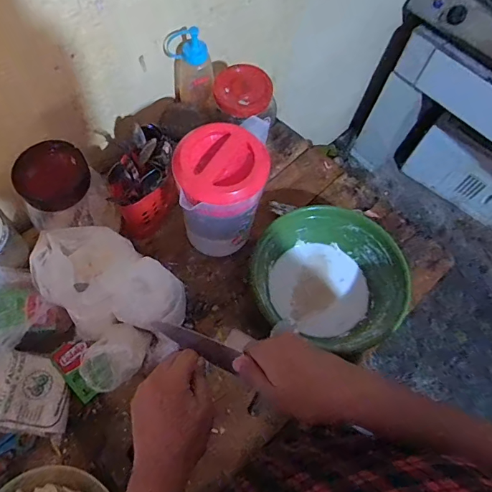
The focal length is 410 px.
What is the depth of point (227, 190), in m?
0.579
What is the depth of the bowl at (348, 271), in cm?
68.2
